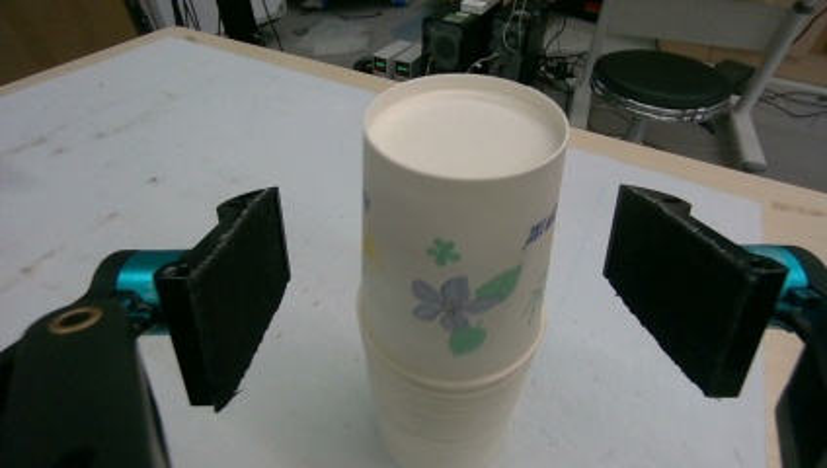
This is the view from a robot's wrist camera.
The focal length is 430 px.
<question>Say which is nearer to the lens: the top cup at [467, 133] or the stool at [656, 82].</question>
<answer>The top cup</answer>
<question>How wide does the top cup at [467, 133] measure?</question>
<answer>Roughly 5.7 cm</answer>
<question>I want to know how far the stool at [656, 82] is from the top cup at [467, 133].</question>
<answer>Roughly 108.3 cm</answer>
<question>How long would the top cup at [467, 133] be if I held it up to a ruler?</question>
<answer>Roughly 10.5 cm</answer>
